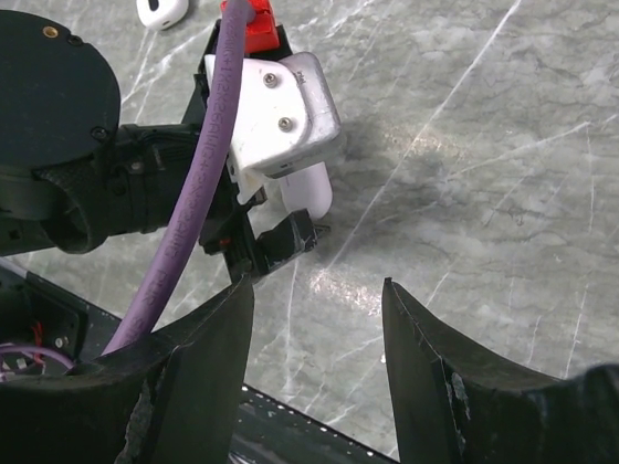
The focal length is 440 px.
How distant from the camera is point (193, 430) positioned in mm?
88

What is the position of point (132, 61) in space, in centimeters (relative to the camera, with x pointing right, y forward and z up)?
(-18.0, 45.0, 17.3)

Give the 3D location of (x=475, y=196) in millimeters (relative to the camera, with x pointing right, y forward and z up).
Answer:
(114, 294, 25)

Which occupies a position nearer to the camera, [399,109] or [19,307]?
[399,109]

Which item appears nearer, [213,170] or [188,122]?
[213,170]

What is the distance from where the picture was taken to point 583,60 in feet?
0.864

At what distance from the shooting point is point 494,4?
0.288 m

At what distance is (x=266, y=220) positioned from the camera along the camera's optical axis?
0.373 metres

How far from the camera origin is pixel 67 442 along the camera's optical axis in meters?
0.053

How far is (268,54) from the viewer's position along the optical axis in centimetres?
18.2

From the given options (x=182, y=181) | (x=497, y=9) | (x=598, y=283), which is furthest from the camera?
(x=497, y=9)

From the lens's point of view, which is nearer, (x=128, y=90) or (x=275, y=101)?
(x=275, y=101)

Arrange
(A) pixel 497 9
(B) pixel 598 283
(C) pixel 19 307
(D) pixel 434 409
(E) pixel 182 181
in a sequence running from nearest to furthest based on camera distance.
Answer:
(D) pixel 434 409, (E) pixel 182 181, (B) pixel 598 283, (A) pixel 497 9, (C) pixel 19 307

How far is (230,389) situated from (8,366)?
565 mm

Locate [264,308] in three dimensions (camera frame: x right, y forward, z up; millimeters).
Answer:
(-38, 374, -66)

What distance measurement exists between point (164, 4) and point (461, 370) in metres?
0.430

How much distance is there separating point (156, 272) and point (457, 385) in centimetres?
8.9

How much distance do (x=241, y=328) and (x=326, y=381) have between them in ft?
0.782

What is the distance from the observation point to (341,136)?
0.180 meters

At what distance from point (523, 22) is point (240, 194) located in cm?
22.1

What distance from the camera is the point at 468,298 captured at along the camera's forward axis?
296 mm

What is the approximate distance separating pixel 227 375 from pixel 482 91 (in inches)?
10.35

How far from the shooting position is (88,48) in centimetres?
15.6
